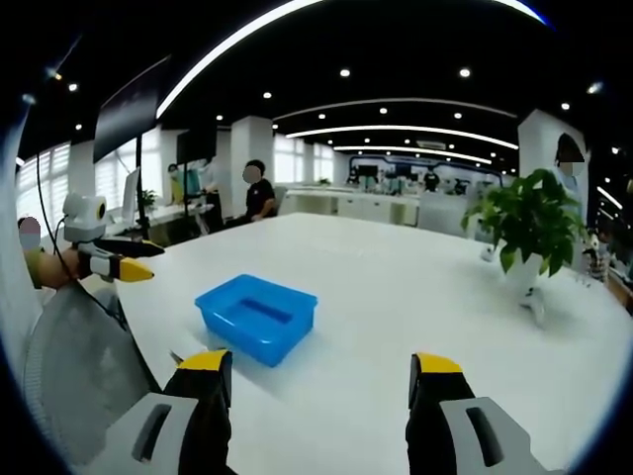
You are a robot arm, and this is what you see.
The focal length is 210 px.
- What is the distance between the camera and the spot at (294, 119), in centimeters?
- 433.7 cm
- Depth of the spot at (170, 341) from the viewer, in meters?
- 0.253 m
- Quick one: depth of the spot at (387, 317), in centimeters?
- 34.8 cm
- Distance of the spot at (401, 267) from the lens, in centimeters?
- 55.6 cm
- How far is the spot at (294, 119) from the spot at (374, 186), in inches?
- 107.8 in
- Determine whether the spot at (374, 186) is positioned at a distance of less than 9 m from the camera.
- yes
